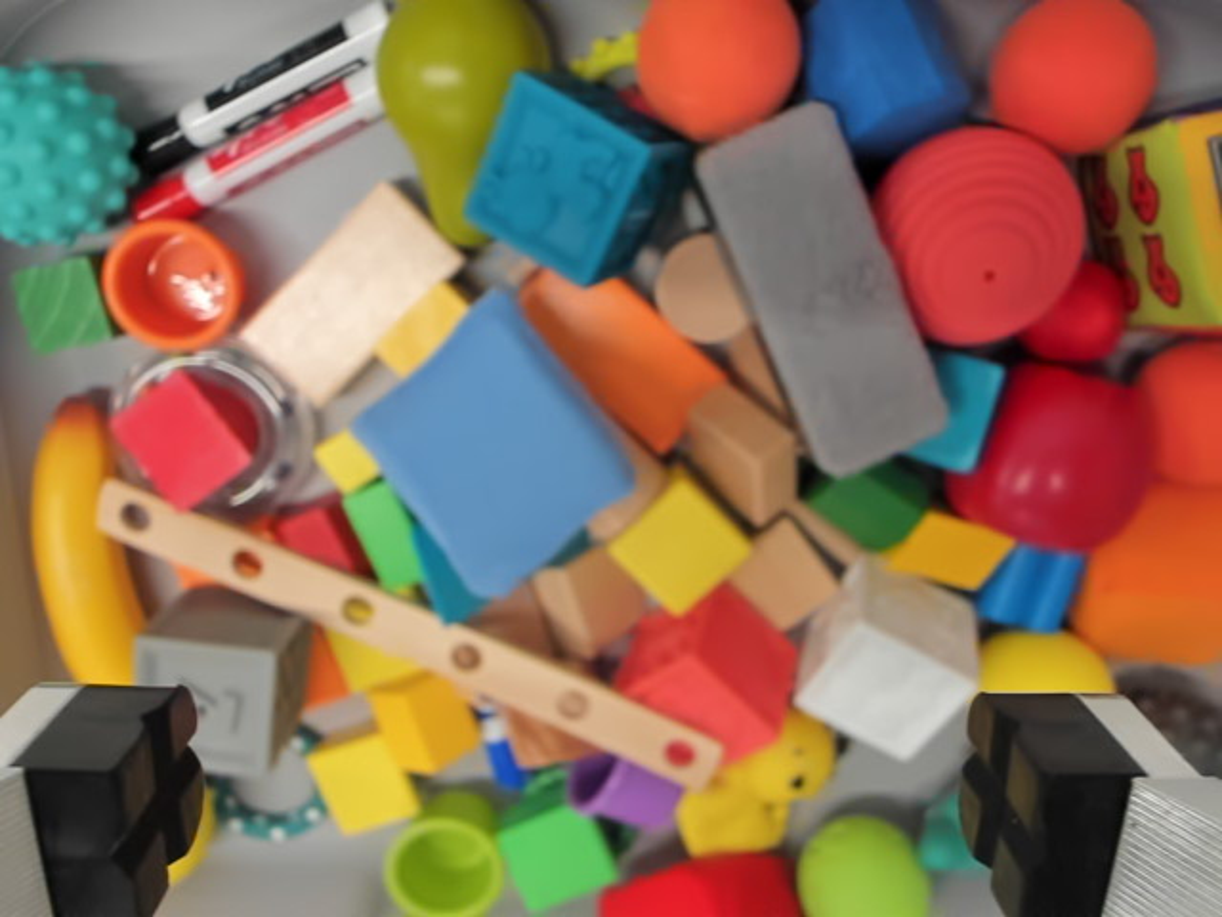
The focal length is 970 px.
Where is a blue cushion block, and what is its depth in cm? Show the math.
Pixel: (489, 440)
Edge pixels: (412, 508), (576, 382)
Size in the image = sqrt((576 - 412)**2 + (508 - 382)**2) = 207 px
Physical size ~ 7.6 cm
Distance from the camera = focal length * physical size / size in the image = 970 * 7.6 / 207 = 35.6 cm
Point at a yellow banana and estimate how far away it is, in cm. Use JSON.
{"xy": [90, 602], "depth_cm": 41.8}
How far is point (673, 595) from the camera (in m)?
0.411
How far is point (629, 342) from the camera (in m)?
0.406
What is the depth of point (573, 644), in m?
0.439
